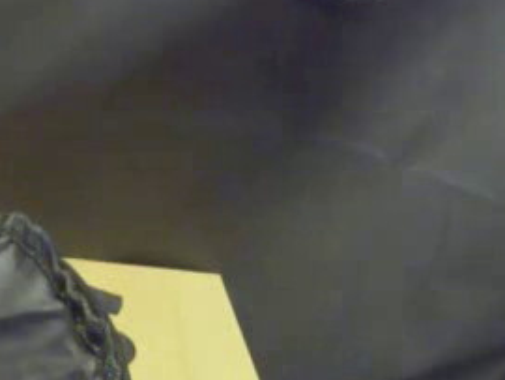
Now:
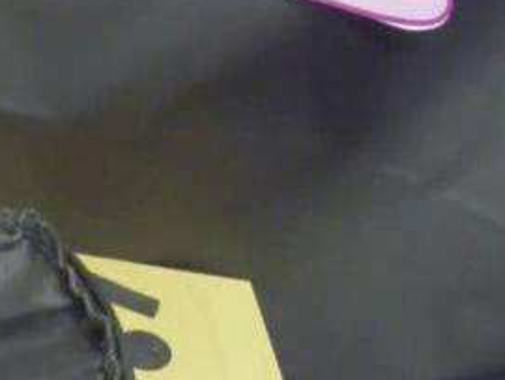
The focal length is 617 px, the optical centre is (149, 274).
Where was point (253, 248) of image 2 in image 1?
[217, 236]
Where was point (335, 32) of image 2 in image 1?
[279, 4]
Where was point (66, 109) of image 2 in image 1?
[10, 102]
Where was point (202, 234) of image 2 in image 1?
[162, 225]
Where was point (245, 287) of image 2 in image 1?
[214, 279]
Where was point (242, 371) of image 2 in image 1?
[211, 366]
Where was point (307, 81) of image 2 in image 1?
[255, 57]
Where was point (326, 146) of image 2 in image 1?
[282, 125]
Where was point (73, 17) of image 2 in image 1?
[11, 8]
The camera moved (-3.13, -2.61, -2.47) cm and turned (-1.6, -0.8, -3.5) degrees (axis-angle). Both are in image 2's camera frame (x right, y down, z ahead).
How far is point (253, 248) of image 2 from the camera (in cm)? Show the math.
Same point in image 1: (217, 236)
Lens distortion: small
Without the rotation = (217, 236) rotated by (1.6, 0.8, 3.5) degrees = (229, 223)
Shift in y = 223 - 248 = -25 px
Pixels from centre = 223 - 274 = -51 px
Depth = (focal length * move down - pixels from centre * move ahead) / shift = (617 * (-2.61) - (-51) * (-2.47)) / (-25) = (-1610.37 - 125.97) / (-25) = -1736.34 / (-25) = 69.5 cm
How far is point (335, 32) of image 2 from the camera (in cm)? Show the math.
Same point in image 1: (279, 4)
Lens distortion: too large to triangulate
Estimated depth ~ 50.6 cm
